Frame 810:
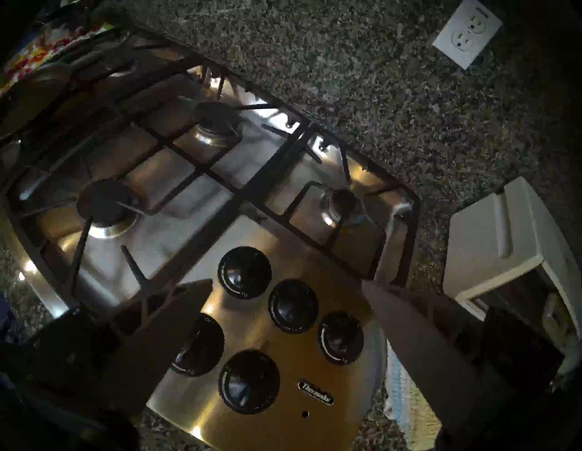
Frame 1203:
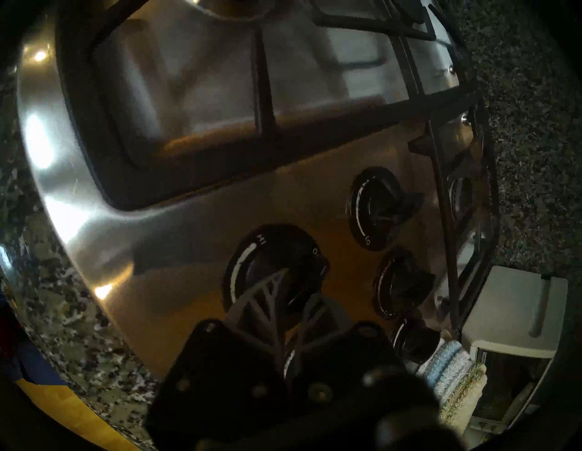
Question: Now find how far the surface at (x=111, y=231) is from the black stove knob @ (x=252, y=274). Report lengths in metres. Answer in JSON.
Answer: {"answer_m": 0.070}

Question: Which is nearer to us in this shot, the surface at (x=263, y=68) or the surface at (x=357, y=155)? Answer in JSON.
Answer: {"answer": "surface at (x=263, y=68)"}

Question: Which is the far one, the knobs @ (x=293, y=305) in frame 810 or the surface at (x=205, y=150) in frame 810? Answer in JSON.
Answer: {"answer": "surface at (x=205, y=150) in frame 810"}

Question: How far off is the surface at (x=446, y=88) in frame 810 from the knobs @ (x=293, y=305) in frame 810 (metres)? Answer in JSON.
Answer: {"answer_m": 0.423}

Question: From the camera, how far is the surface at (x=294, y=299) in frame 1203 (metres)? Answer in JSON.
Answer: {"answer_m": 0.107}

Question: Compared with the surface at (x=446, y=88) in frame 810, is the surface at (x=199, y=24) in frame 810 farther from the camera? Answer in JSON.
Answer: {"answer": true}

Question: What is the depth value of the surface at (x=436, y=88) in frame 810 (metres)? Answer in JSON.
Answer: {"answer_m": 0.326}

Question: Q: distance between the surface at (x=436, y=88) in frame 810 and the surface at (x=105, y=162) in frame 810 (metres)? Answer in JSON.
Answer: {"answer_m": 0.538}

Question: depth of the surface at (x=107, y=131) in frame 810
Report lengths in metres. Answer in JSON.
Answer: {"answer_m": 0.295}

